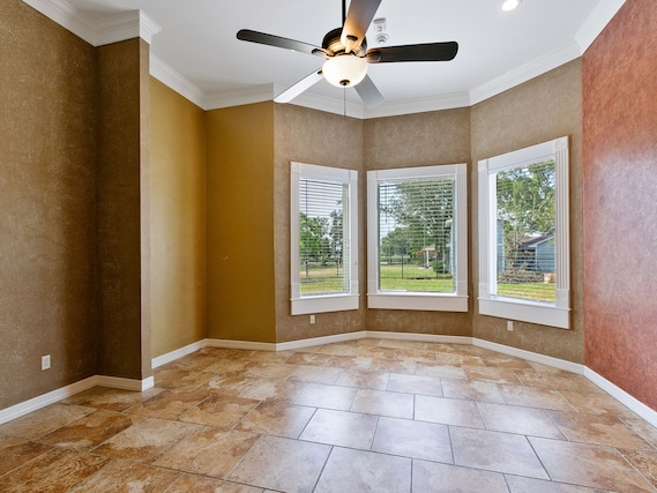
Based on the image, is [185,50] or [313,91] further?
[313,91]

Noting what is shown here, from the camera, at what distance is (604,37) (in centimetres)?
338

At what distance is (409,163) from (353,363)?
2863 millimetres

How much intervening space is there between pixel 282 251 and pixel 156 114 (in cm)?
217

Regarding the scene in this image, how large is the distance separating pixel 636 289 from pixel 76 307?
4737mm

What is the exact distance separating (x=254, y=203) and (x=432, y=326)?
9.82 ft

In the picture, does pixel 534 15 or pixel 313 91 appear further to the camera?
pixel 313 91

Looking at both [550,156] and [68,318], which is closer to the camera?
[68,318]

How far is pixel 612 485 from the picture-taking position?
2056mm

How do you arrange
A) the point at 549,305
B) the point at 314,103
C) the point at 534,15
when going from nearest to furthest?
the point at 534,15 < the point at 549,305 < the point at 314,103

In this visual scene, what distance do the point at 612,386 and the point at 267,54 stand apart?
15.2 ft

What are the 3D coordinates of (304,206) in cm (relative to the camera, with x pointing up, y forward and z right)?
(55, 490, -34)

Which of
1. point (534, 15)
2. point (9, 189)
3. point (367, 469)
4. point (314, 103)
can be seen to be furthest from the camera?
point (314, 103)

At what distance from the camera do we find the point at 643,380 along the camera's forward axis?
2864 mm

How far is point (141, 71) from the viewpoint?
3.28 metres

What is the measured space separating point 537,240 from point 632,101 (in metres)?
1.69

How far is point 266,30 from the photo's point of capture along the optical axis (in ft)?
11.4

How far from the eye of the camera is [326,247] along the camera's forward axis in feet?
16.6

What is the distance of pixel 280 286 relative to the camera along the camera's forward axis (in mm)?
4688

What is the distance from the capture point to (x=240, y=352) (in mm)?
4586

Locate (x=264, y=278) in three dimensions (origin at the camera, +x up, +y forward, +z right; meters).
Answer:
(-0.42, 4.68, -0.84)

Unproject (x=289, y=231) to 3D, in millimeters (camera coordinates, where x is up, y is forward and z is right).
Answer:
(199, 4763, -528)

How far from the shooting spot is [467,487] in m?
2.00
